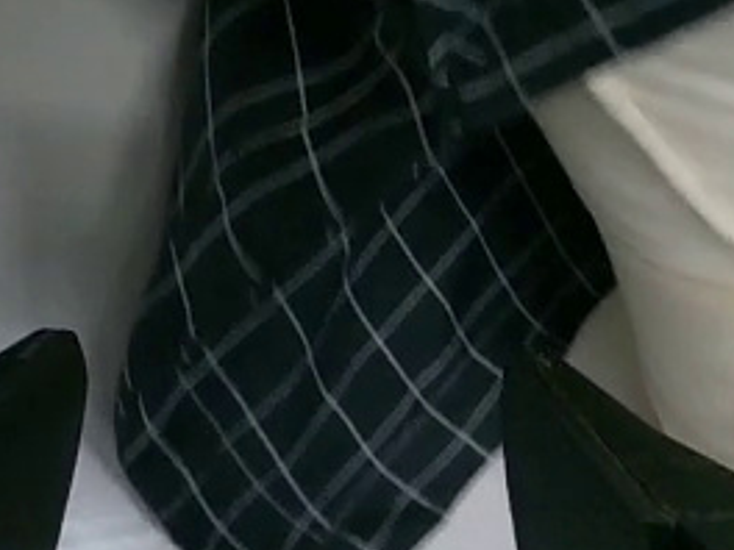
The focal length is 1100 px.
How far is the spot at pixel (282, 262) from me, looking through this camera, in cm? roughly 19.9 centimeters
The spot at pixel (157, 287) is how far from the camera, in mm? roughly 196 millimeters
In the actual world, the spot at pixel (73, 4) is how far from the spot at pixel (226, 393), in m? roughly 0.074 meters
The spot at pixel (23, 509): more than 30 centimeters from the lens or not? nope
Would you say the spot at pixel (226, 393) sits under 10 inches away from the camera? yep
